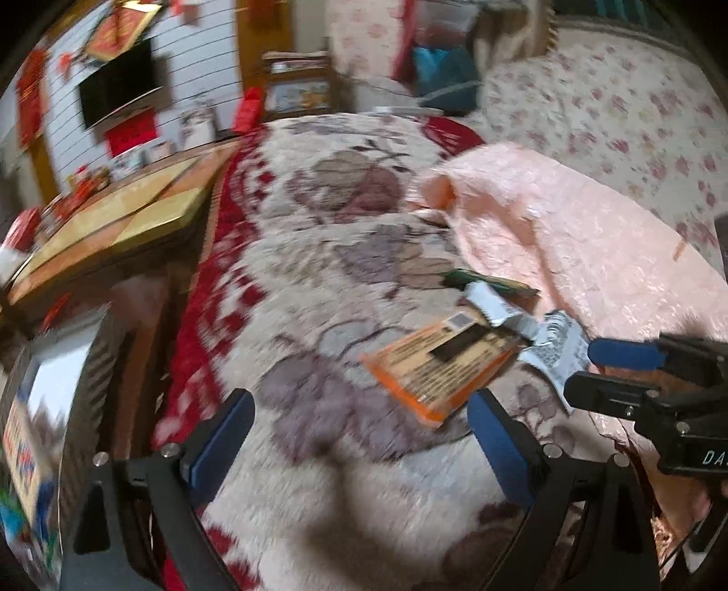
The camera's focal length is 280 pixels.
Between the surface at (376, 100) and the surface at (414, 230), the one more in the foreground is the surface at (414, 230).
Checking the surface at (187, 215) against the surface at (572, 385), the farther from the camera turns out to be the surface at (187, 215).
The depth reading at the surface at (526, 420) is sixteen centimetres.
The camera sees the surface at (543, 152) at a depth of thirty-six centimetres.
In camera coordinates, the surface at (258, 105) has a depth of one hundred five centimetres.
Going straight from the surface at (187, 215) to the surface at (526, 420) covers fifty-five centimetres.
